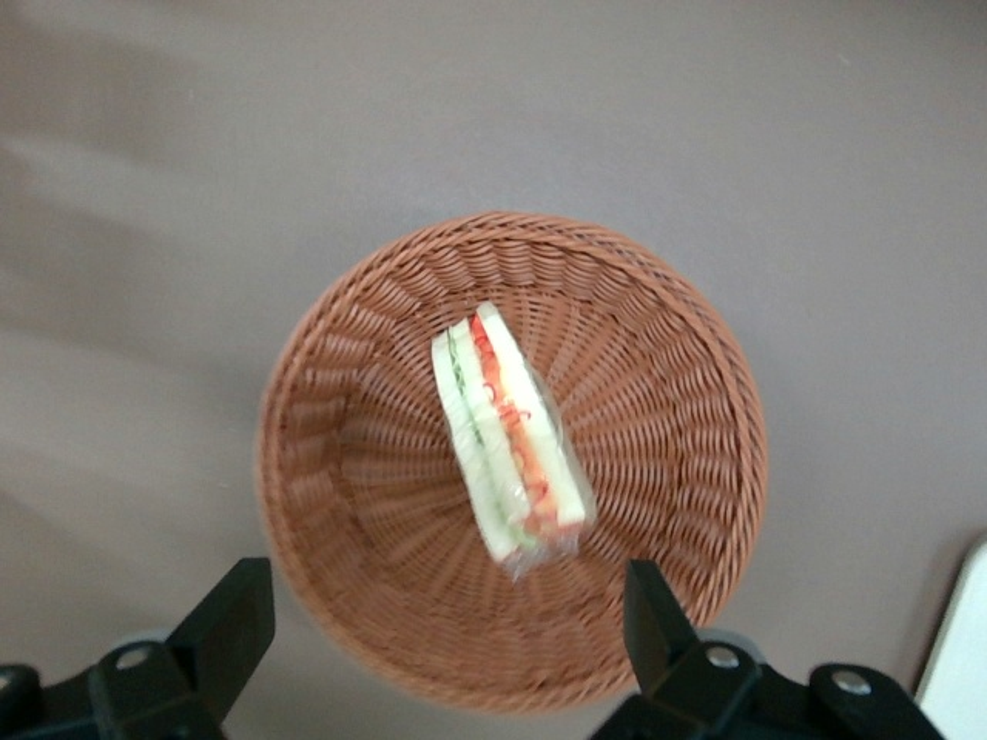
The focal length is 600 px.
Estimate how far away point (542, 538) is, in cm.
27.1
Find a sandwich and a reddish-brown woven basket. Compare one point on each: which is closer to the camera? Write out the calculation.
Sandwich: at (509, 430), depth ≈ 29.4 cm
Reddish-brown woven basket: at (346, 463), depth ≈ 38.7 cm
Comparison: 29.4 < 38.7
Closer: sandwich
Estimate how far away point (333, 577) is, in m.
0.367
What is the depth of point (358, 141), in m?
0.380
